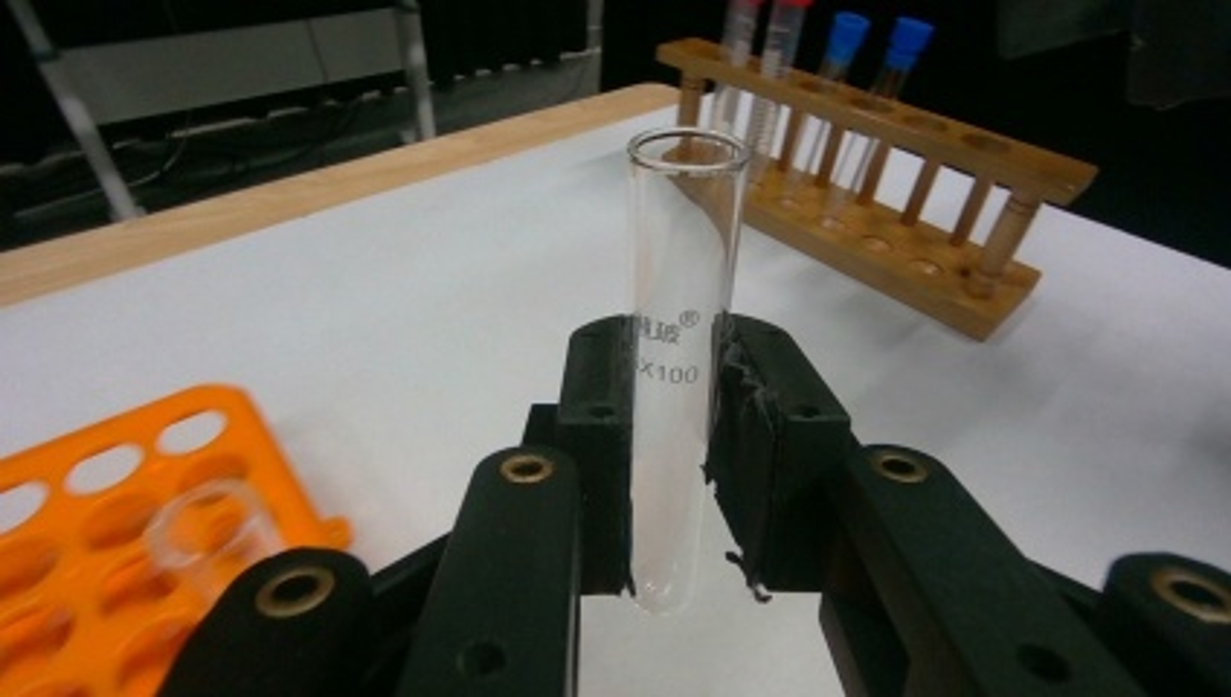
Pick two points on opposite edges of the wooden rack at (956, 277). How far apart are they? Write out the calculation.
Physical span: about 8.9 cm
Edge pixels: (826, 263), (880, 101)
Span in pixels = sqrt((880 - 826)^2 + (263 - 101)^2) = 171 px
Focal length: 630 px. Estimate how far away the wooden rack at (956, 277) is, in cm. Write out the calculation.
Distance from the camera = focal length * physical span / span in pixels = 630 * 8.9 / 171 = 32.8 cm
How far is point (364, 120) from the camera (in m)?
1.99
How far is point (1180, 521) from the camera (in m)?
0.24
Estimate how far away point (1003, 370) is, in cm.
30.3
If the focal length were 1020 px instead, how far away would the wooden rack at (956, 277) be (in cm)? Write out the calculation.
Distance from the camera = focal length * physical span / span in pixels = 1020 * 8.9 / 171 = 53.1 cm
